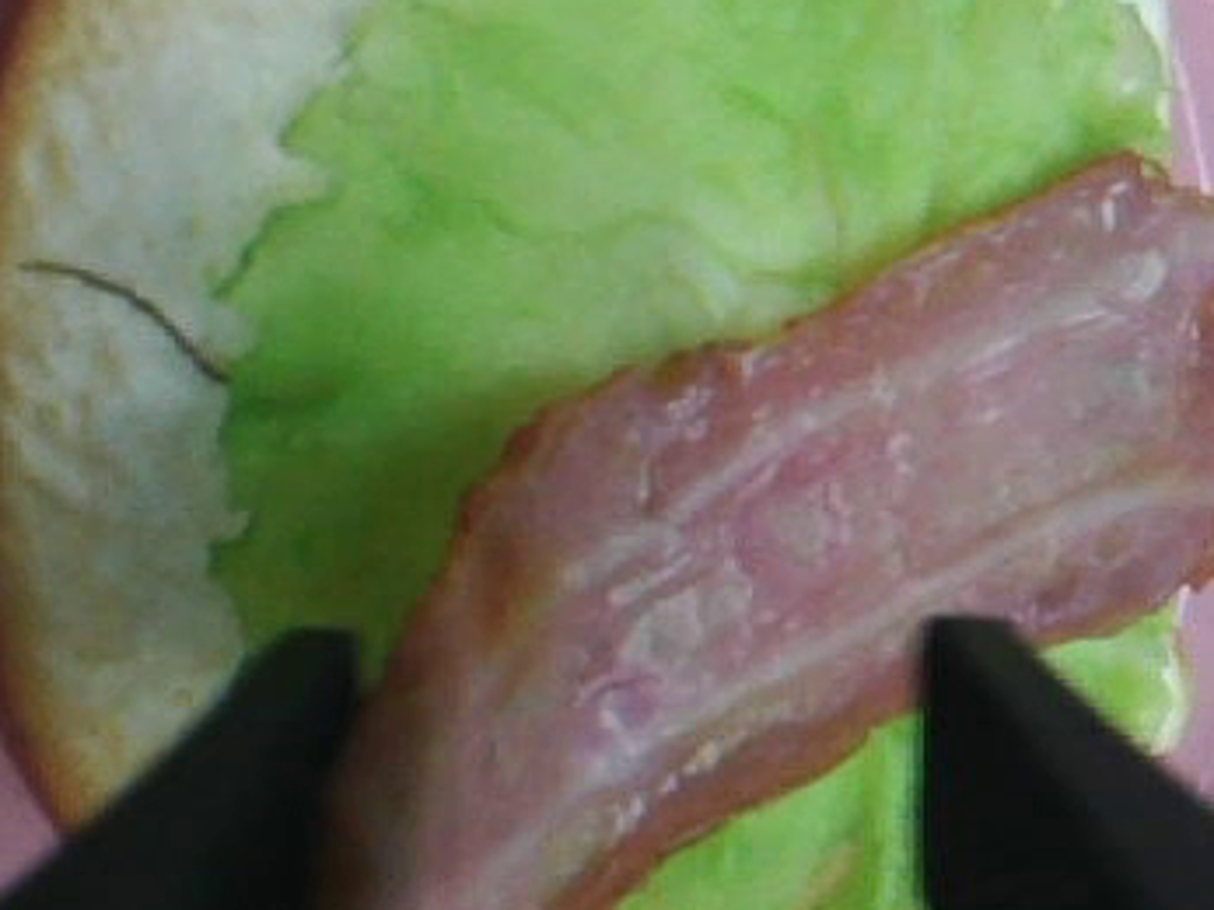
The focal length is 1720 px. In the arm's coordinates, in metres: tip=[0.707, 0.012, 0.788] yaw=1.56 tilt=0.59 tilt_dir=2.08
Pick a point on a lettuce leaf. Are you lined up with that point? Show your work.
Lettuce leaf: at (666, 99)
Spot straight below the gripper: (549, 700)
Error right in the picture ≈ 0.023 m
Error up in the picture ≈ 0.047 m
Picture right, in the arm's axes = (cos(yaw), sin(yaw)) = (cos(1.56), sin(1.56)) = (0.011, 1.000)
Picture up, in the arm's axes = (-sin(yaw), cos(yaw)) = (-1.000, 0.011)
Move = error right · picture right + error up · picture up = 0.023 · (0.011, 1.000) + 0.047 · (-1.000, 0.011) = (-0.047, 0.024) m
Goal = tip + move = (0.707, 0.012) + (-0.047, 0.024) = (0.660, 0.036) m
Distance to move = √((-0.047)² + 0.024²) = 0.053 m
Lined up (within 0.02 m)? 0.053 ≥ 0.02, so no
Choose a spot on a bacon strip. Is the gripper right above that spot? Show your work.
Bacon strip: at (697, 565)
Spot straight below the gripper: (549, 700)
Error right in the picture ≈ 0.020 m
Error up in the picture ≈ 0.007 m
Picture right, in the arm's axes = (cos(yaw), sin(yaw)) = (cos(1.56), sin(1.56)) = (0.011, 1.000)
Picture up, in the arm's axes = (-sin(yaw), cos(yaw)) = (-1.000, 0.011)
Move = error right · picture right + error up · picture up = 0.020 · (0.011, 1.000) + 0.007 · (-1.000, 0.011) = (-0.007, 0.020) m
Goal = tip + move = (0.707, 0.012) + (-0.007, 0.020) = (0.700, 0.032) m
Distance to move = √((-0.007)² + 0.020²) = 0.021 m
Lined up (within 0.02 m)? 0.021 ≥ 0.02, so no
